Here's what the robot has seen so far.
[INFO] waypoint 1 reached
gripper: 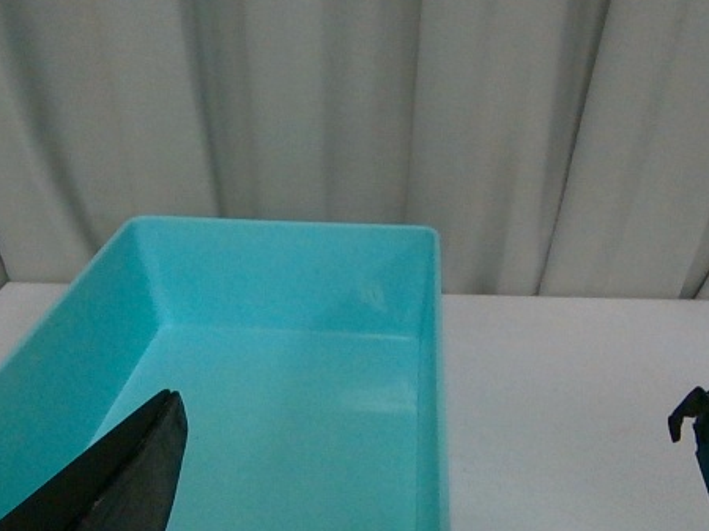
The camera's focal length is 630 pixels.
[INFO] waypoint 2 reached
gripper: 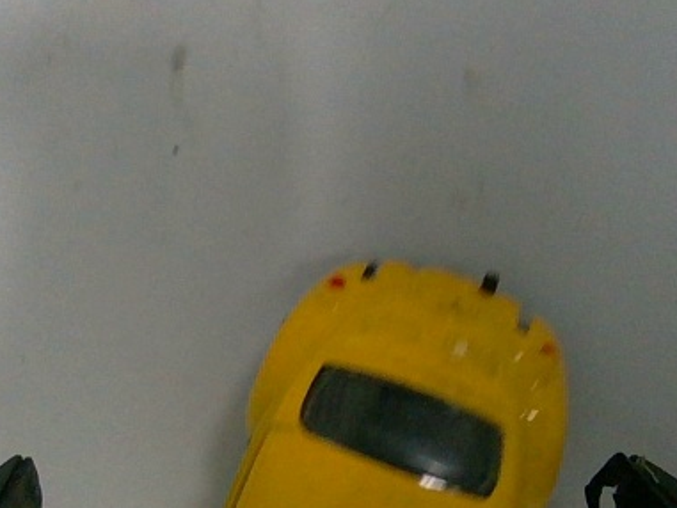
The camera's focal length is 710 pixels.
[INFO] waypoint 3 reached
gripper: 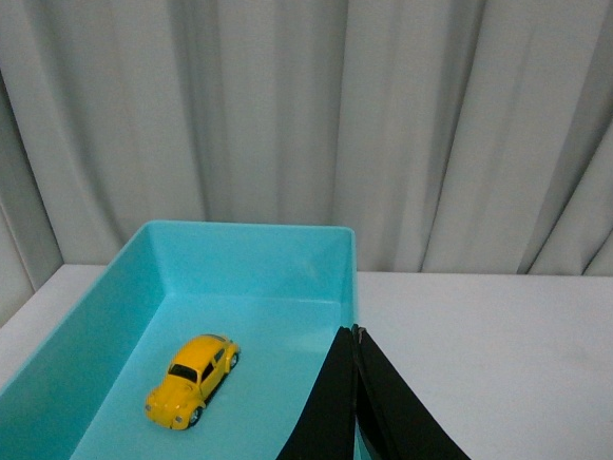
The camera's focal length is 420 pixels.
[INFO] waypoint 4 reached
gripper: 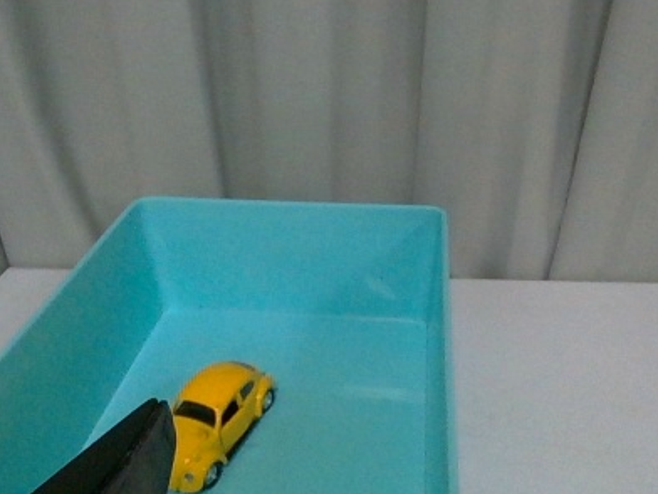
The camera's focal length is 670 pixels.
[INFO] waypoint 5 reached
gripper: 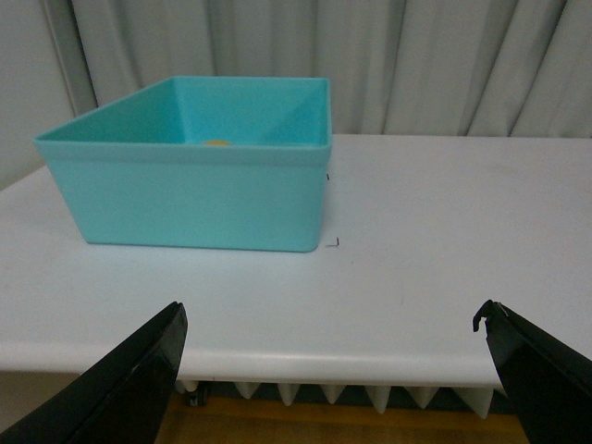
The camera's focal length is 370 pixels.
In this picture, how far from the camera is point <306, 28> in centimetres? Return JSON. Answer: {"answer_cm": 58.5}
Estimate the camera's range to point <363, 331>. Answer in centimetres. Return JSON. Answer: {"answer_cm": 28.1}
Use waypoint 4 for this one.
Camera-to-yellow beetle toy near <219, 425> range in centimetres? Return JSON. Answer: {"answer_cm": 38.1}
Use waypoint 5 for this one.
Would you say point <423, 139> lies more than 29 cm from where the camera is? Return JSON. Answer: {"answer": true}
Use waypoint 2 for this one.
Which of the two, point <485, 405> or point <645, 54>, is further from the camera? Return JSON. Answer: {"answer": "point <645, 54>"}
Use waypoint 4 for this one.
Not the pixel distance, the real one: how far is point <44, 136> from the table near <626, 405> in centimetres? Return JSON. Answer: {"answer_cm": 47.9}
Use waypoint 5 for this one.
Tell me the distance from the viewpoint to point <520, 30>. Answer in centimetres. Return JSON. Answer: {"answer_cm": 55.1}
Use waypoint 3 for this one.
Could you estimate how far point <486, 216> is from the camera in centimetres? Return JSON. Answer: {"answer_cm": 51.4}
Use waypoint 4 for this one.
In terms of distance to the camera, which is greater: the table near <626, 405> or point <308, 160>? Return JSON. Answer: {"answer": "point <308, 160>"}
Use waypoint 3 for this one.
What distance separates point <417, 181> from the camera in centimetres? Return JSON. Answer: {"answer_cm": 49.6}
